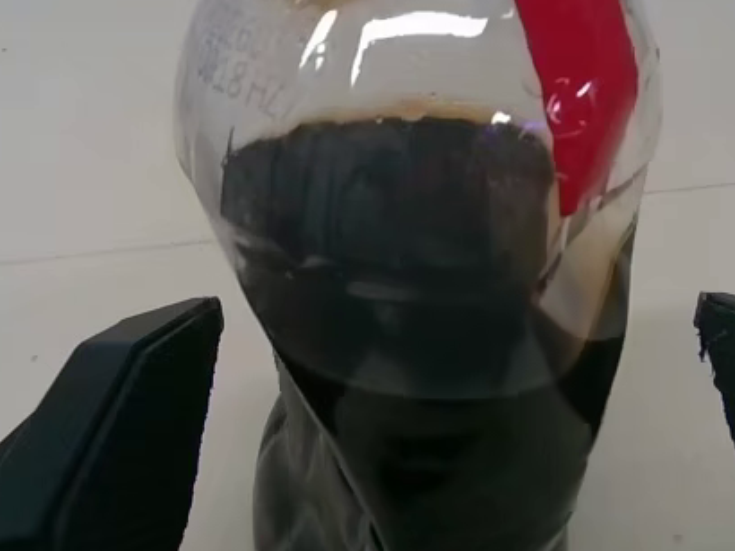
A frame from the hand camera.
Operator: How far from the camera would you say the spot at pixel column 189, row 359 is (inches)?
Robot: 3.5
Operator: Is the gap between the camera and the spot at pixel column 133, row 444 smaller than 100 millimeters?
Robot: yes
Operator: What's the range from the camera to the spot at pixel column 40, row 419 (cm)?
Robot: 6.9
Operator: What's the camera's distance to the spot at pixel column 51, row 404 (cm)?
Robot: 7.1
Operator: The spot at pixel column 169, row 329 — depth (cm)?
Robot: 8.6
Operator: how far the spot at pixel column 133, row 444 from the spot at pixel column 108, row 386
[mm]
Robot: 6
